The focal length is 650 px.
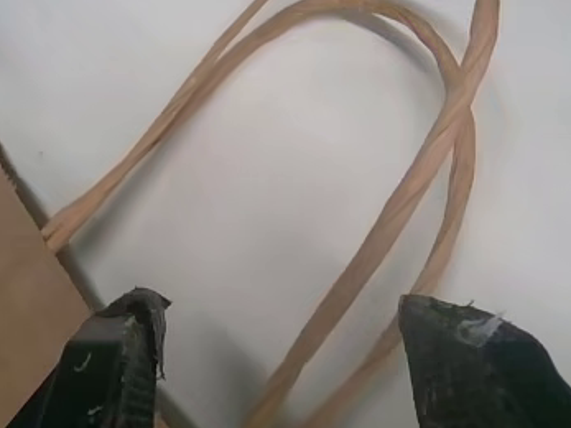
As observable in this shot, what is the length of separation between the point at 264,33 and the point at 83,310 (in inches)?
2.85

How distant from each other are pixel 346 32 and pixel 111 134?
0.058m

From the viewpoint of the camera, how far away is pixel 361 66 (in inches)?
5.56

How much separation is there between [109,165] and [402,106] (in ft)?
0.217

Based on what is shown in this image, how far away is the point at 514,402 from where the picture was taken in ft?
0.233

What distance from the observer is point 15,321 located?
0.132 meters

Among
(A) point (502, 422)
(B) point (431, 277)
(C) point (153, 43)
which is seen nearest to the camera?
(A) point (502, 422)

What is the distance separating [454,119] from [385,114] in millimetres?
22

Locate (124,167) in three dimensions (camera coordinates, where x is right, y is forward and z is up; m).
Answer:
(-0.036, 0.143, 0.010)

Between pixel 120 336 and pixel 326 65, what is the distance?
0.085 metres

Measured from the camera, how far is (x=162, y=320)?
0.310ft

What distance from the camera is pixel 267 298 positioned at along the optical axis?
5.07 inches

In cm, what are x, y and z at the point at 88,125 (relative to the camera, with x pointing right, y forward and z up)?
(-4.7, 15.3, 2.1)

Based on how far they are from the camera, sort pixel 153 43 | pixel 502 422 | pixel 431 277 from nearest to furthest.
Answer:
1. pixel 502 422
2. pixel 431 277
3. pixel 153 43

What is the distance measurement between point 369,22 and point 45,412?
107 millimetres

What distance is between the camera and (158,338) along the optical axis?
0.093 meters

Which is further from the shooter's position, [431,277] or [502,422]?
[431,277]

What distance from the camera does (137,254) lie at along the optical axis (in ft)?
0.458

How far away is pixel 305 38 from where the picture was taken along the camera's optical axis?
0.147m

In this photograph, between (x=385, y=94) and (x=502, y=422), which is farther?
(x=385, y=94)

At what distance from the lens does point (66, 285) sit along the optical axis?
13.4 centimetres

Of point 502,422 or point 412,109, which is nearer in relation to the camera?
point 502,422

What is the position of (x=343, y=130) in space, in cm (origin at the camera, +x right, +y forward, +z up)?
(1.2, 13.8, 1.7)
